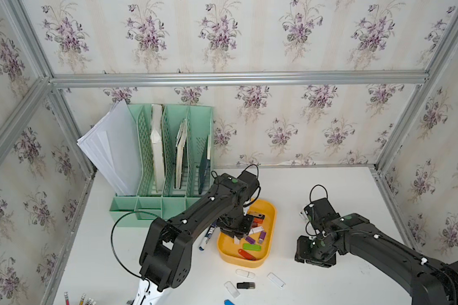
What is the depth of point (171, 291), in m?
0.64
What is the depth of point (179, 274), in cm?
61.0
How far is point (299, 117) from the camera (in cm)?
111.7
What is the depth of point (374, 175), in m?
1.24
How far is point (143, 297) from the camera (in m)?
0.63
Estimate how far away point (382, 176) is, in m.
1.28
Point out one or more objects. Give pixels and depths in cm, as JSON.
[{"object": "white green-band usb drive", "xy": [249, 274], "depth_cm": 93.2}, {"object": "red rounded usb drive", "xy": [241, 251], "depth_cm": 98.4}, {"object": "blue usb drive", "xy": [227, 302], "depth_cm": 88.2}, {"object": "white paper stack", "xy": [113, 144], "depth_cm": 96.5}, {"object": "white book in organizer", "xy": [157, 133], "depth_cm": 94.5}, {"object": "beige notebook in organizer", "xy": [182, 135], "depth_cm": 103.0}]
